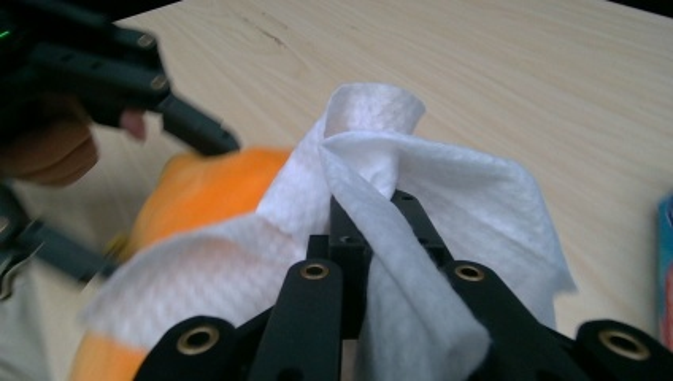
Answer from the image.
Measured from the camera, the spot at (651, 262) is 18.9 cm away.
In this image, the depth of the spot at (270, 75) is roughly 33.3 cm.
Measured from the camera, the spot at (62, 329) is 18.2 cm away.
